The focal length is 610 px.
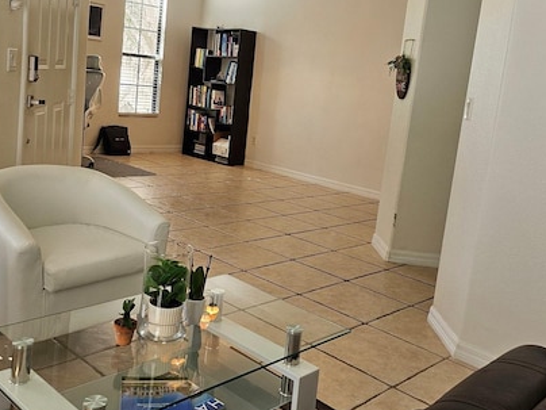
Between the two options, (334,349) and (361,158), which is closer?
(334,349)

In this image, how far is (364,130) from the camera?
6.92 metres

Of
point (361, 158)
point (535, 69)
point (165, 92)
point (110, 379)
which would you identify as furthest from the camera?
point (165, 92)

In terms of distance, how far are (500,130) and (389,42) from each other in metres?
4.12

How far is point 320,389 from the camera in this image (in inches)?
100

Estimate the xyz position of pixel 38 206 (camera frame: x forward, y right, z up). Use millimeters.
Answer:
(2743, -1073, -6)

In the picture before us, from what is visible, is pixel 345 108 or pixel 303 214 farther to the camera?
pixel 345 108

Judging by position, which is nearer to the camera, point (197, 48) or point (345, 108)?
point (345, 108)

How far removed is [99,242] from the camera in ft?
8.61

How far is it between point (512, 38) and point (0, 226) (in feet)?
7.49

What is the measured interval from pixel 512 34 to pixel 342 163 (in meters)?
4.52

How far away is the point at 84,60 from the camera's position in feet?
14.3

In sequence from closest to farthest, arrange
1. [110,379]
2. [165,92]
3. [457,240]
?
1. [110,379]
2. [457,240]
3. [165,92]

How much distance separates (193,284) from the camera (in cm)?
196

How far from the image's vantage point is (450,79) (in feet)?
13.9

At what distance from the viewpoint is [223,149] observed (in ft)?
26.7

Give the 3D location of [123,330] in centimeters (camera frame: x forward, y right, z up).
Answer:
(192, -47, -40)

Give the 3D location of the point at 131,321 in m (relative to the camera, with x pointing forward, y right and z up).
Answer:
(1.95, -0.45, -0.37)

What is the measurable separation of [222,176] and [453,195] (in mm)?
4273

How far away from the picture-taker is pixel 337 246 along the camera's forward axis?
4.73 m

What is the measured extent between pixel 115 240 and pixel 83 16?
2.14 metres

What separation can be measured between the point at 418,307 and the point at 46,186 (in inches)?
86.2

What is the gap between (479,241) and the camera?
2.87m
